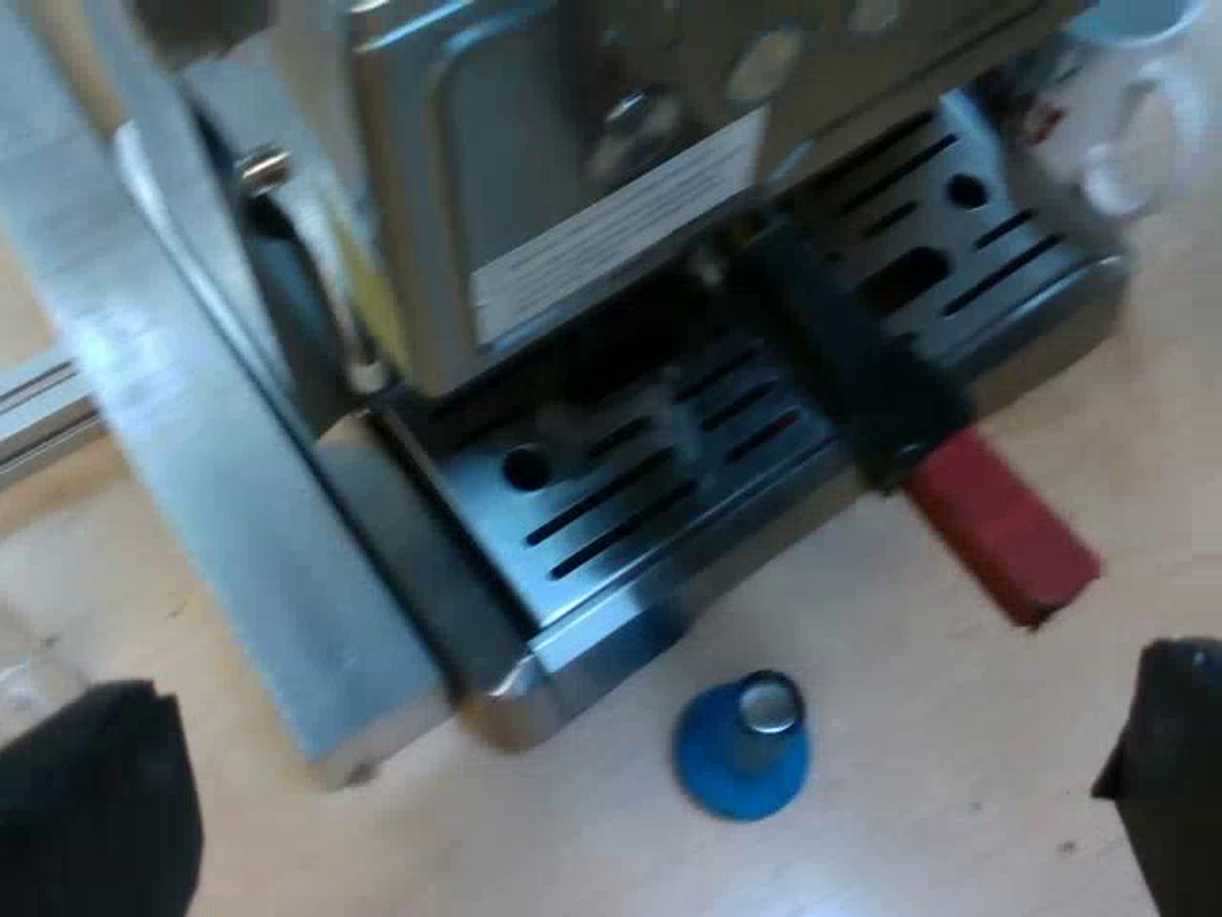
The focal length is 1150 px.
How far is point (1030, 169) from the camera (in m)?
0.493
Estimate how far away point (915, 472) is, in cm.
27.9
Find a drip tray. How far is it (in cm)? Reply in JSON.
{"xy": [611, 518], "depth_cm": 42.0}
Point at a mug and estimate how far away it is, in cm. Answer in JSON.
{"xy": [1085, 107], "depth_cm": 50.7}
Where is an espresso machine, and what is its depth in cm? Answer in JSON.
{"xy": [571, 170], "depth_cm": 21.0}
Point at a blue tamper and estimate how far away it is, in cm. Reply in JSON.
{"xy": [745, 746], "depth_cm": 38.6}
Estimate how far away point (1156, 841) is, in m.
0.115
